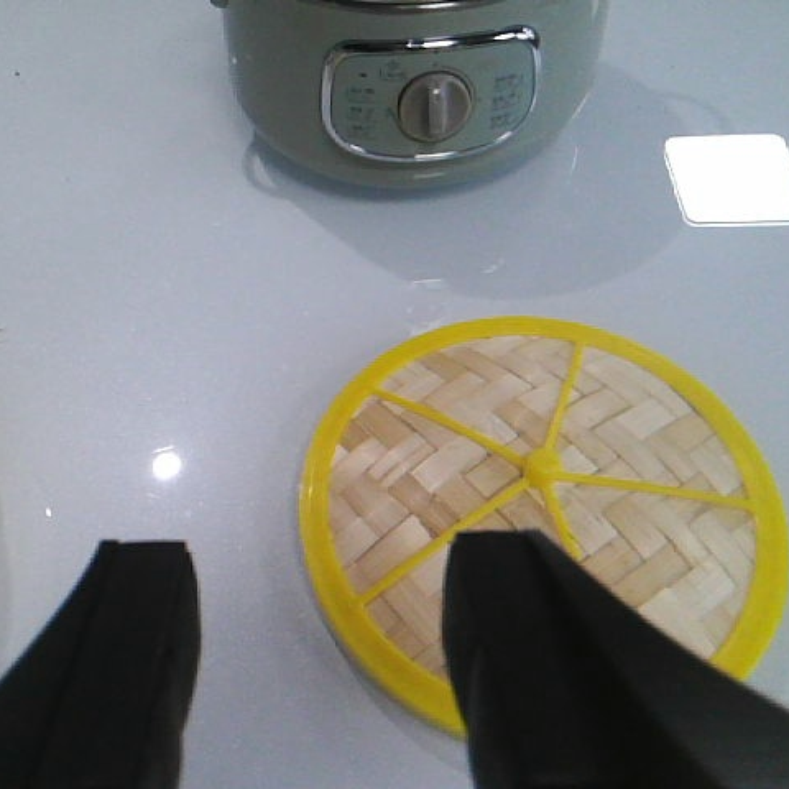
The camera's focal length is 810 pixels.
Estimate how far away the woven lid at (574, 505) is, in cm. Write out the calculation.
Physical size ~ 21.7 cm
Edge pixels: (308, 558), (764, 468)
Apparent size = sqrt((764 - 308)**2 + (558 - 468)**2) = 465 px
Distance = focal length * physical size / apparent size = 810 * 21.7 / 465 = 37.8 cm
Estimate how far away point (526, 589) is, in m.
0.096
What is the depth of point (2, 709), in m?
0.075
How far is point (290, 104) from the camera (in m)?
0.485
